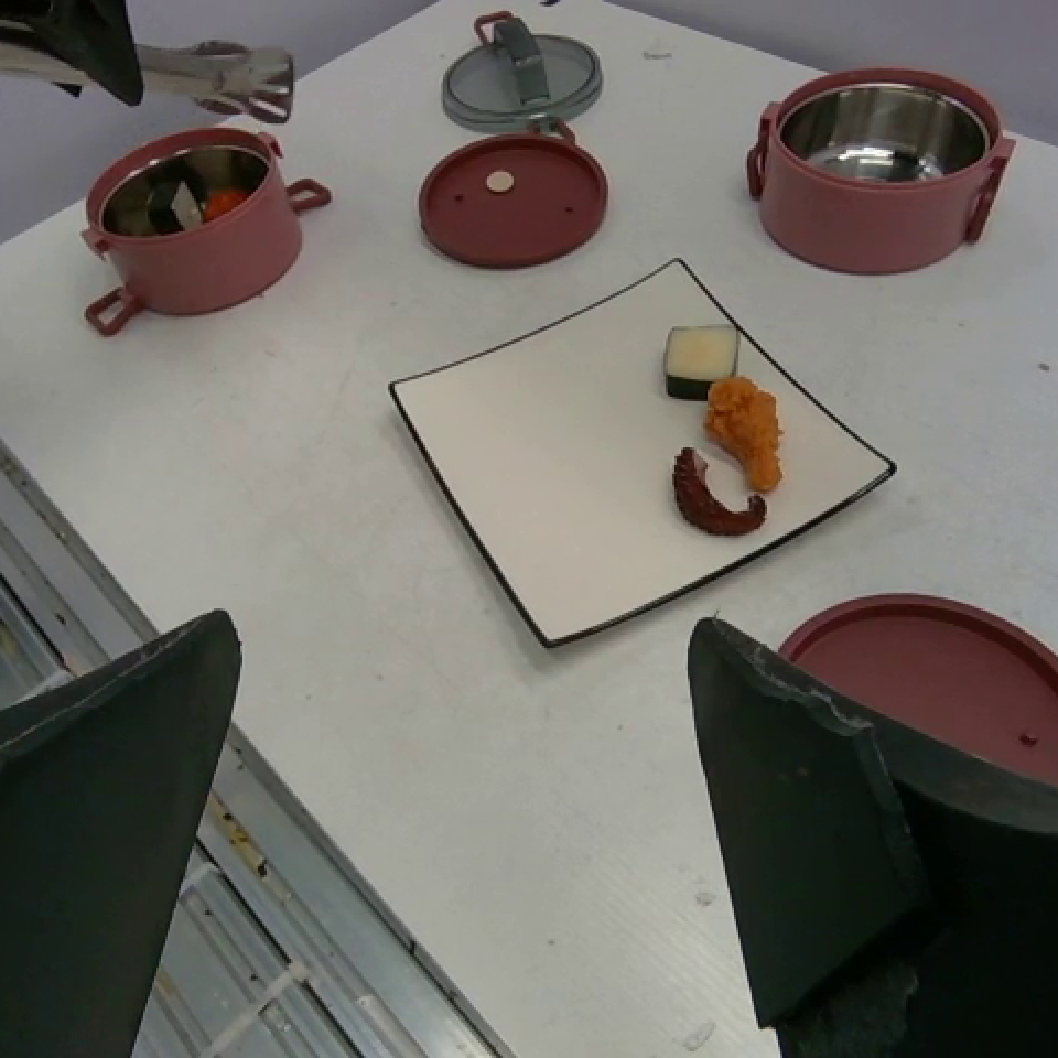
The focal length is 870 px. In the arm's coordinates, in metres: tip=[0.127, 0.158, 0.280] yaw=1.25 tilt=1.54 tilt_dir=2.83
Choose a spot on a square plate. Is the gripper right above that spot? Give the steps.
Square plate: at (552, 435)
Spot straight below the gripper: (564, 967)
Error right in the picture ≈ 0.005 m
Error up in the picture ≈ 0.287 m
Picture right, in the arm's axes = (cos(yaw), sin(yaw)) = (cos(1.25), sin(1.25)) = (0.315, 0.949)
Picture up, in the arm's axes = (-sin(yaw), cos(yaw)) = (-0.949, 0.315)
Move = error right × picture right + error up × picture up = 0.005 × (0.315, 0.949) + 0.287 × (-0.949, 0.315) = (-0.271, 0.095) m
Target = tip + move = (0.127, 0.158) + (-0.271, 0.095) = (-0.144, 0.253) m
Distance to move = √((-0.271)² + 0.095²) = 0.287 m
Lined up (within 0.02 m)? 0.287 ≥ 0.02, so no
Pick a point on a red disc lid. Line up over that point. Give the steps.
Red disc lid: at (940, 666)
Spot straight below the gripper: (564, 967)
Error right in the picture ≈ 0.184 m
Error up in the picture ≈ 0.127 m
Picture right, in the arm's axes = (cos(yaw), sin(yaw)) = (cos(1.25), sin(1.25)) = (0.315, 0.949)
Picture up, in the arm's axes = (-sin(yaw), cos(yaw)) = (-0.949, 0.315)
Move = error right × picture right + error up × picture up = 0.184 × (0.315, 0.949) + 0.127 × (-0.949, 0.315) = (-0.063, 0.215) m
Target = tip + move = (0.127, 0.158) + (-0.063, 0.215) = (0.064, 0.373) m
Distance to move = √((-0.063)² + 0.215²) = 0.224 m
Lined up to begin with (within 0.02 m)? 0.224 ≥ 0.02, so no
